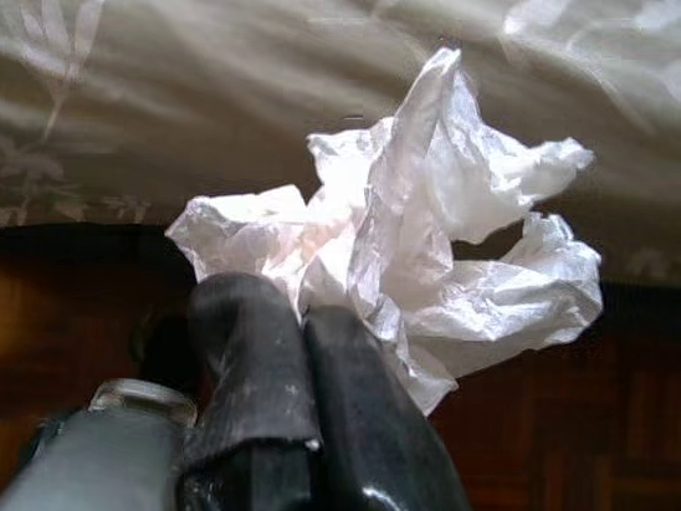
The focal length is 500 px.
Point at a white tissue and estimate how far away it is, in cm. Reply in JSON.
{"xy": [423, 180], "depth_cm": 10.9}
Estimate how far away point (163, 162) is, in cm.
27.4
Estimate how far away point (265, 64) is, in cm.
24.1
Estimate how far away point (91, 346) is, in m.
0.680
